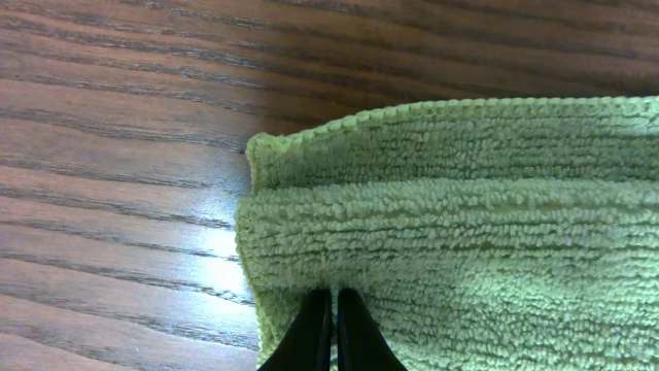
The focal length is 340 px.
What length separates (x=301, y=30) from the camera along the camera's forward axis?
0.253ft

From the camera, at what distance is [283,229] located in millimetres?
83

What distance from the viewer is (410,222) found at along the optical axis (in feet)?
0.27

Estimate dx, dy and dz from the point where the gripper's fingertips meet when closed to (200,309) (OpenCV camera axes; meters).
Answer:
(-0.038, 0.003, 0.004)

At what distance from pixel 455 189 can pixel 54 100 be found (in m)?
0.10

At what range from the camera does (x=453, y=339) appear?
9.1 cm

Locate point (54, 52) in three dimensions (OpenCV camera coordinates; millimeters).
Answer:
(-66, -32, 79)

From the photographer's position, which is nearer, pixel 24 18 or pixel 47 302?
pixel 24 18

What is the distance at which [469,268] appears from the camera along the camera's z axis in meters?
0.09

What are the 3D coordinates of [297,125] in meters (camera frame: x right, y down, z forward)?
(-0.009, -0.015, 0.083)

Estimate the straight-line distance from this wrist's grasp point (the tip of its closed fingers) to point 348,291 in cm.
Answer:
1.2

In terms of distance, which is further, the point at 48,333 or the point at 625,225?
the point at 48,333

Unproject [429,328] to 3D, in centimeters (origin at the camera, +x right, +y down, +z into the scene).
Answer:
(2.7, 3.8, 9.0)

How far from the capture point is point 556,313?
0.09 metres

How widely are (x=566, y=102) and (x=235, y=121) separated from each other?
80 mm

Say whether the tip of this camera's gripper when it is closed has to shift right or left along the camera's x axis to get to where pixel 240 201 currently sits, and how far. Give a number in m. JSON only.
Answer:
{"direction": "left", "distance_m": 0.022}

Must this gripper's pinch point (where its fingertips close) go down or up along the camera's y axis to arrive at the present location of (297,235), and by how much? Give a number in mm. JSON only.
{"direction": "up", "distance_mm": 22}

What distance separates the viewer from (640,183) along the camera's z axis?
82 mm

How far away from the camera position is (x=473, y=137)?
0.08 metres

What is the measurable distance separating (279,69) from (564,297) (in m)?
0.09

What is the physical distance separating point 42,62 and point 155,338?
82 millimetres

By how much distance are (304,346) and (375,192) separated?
0.04 m

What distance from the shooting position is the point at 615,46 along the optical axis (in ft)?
0.25

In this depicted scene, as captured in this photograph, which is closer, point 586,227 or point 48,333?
point 586,227
